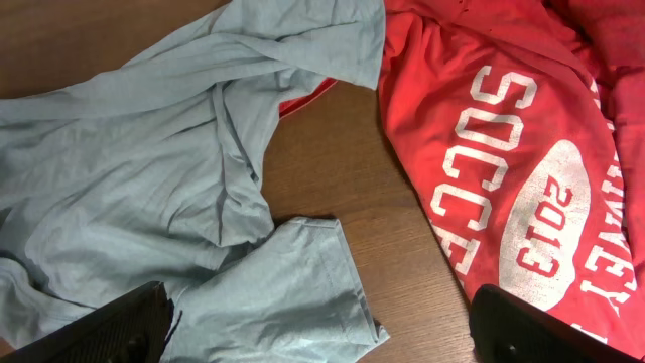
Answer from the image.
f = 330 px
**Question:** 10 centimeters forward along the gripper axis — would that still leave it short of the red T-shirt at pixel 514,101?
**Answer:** Yes

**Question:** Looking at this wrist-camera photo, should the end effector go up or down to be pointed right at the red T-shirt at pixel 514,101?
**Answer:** Go up.

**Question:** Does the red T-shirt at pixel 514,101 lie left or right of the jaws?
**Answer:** My answer: right.

